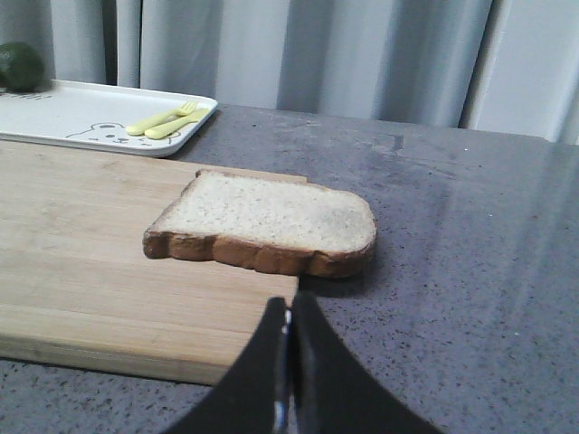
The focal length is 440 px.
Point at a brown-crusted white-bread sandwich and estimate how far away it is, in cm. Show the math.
Location: (290, 228)
Opposite edges: (163, 212), (375, 239)
Size in the image = sqrt((375 - 163)^2 + (239 - 212)^2) = 214 px
Physical size ≈ 13.6 cm
Distance = focal length * physical size / size in the image = 440 * 13.6 / 214 = 28.0 cm
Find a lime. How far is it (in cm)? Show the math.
Location: (21, 62)
Opposite edges: (22, 42), (22, 90)
Size in the image = 90 - 42 = 48 px
Physical size ≈ 6.6 cm
Distance = focal length * physical size / size in the image = 440 * 6.6 / 48 = 60.5 cm
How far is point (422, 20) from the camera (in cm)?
71.1
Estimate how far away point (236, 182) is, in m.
0.340
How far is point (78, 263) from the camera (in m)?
0.254
